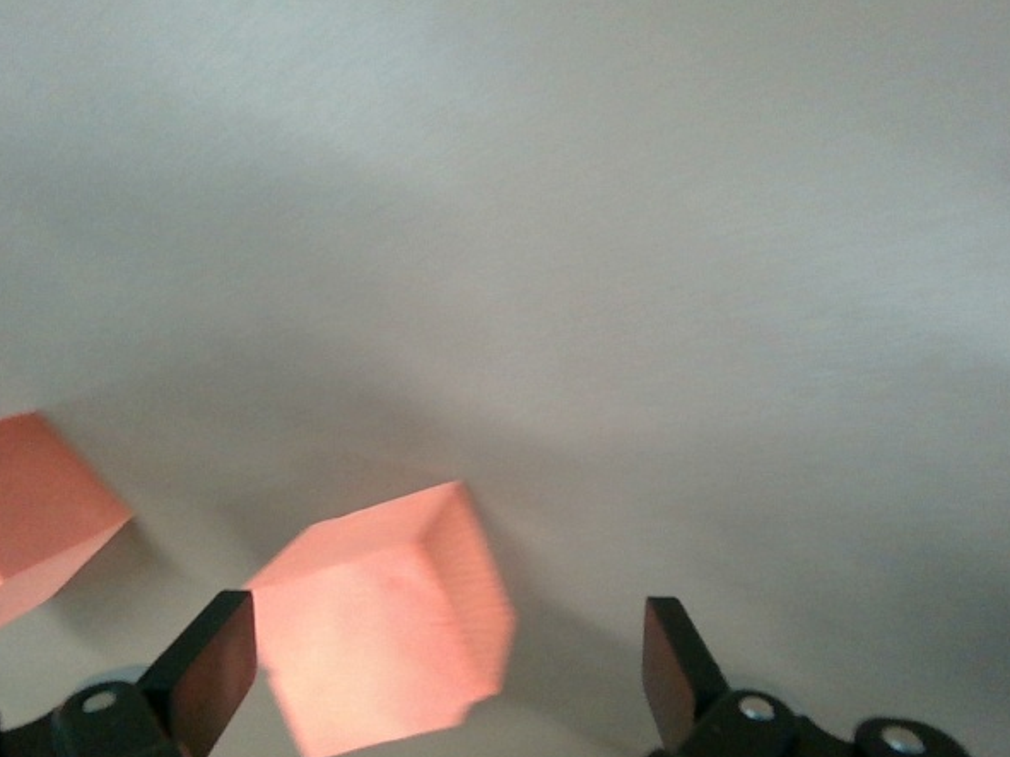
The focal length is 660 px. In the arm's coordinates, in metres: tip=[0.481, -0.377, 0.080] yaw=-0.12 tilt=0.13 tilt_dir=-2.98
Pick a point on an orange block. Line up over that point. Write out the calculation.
Orange block: at (26, 510)
Going straight down, the gripper lands at: (492, 518)
Gap right in the picture ≈ -0.162 m
Gap up in the picture ≈ 0.010 m
Picture right, in the arm's axes = (cos(yaw), sin(yaw)) = (cos(-0.12), sin(-0.12)) = (0.993, -0.120)
Picture up, in the arm's axes = (-sin(yaw), cos(yaw)) = (0.120, 0.993)
Move = gap right × picture right + gap up × picture up = -0.162 × (0.993, -0.120) + 0.010 × (0.120, 0.993) = (-0.160, 0.029) m
New position = tip + move = (0.481, -0.377) + (-0.160, 0.029) = (0.321, -0.348) m
Distance to move = √((-0.160)² + 0.029²) = 0.163 m
Lined up already (within 0.02 m)? 0.163 ≥ 0.02, so no
